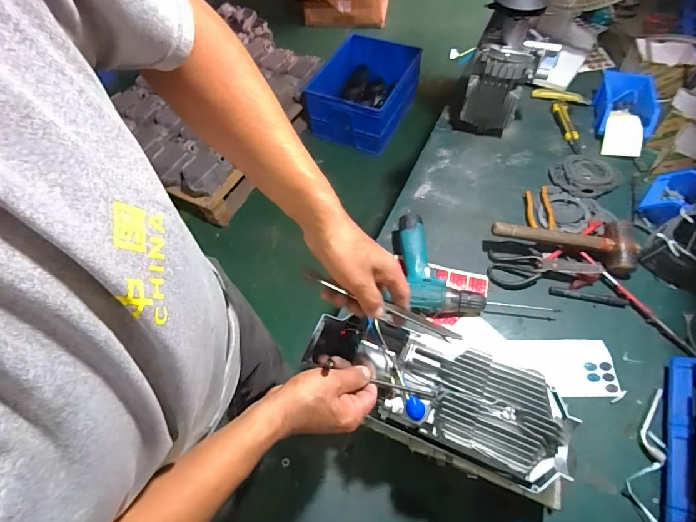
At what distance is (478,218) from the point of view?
0.83 m

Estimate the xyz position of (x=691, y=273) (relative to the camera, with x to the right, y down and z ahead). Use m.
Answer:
(0.668, 0.022, 0.722)

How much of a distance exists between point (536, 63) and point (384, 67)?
1.37 metres

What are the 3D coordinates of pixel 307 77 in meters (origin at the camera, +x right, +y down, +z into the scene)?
(-0.215, -0.991, 2.007)

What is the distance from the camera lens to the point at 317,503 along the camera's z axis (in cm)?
59.1

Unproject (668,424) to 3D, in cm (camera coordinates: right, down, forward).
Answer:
(50.4, 25.5, 59.6)

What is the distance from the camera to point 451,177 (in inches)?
35.37

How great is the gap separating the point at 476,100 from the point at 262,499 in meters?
0.91

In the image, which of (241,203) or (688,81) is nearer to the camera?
(688,81)

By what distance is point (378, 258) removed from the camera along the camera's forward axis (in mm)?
402

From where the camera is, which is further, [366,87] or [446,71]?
[446,71]

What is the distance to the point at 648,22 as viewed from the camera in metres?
1.21

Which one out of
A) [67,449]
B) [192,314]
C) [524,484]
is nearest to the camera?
[67,449]

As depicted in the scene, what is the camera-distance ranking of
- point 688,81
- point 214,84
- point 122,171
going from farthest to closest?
point 688,81
point 214,84
point 122,171

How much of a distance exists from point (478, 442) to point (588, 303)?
0.43 m

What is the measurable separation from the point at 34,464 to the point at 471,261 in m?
0.73

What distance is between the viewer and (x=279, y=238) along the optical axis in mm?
1735

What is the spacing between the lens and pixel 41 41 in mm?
170

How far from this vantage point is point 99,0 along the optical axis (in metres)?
0.20

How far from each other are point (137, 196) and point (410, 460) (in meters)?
0.56

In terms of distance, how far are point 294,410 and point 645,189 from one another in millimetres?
901

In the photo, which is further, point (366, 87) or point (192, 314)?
point (366, 87)

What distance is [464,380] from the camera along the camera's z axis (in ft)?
1.60
